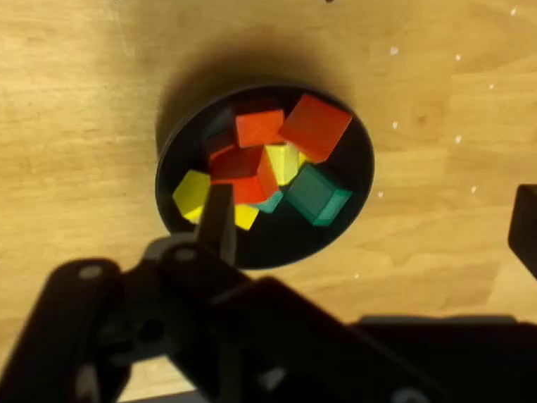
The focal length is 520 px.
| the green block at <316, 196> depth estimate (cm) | 43.0 |
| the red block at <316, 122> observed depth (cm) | 39.3 |
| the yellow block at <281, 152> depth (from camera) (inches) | 16.0 |
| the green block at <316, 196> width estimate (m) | 0.047 |
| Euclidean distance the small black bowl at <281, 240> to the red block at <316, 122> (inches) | 4.8 |
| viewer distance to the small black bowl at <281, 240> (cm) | 45.6 |
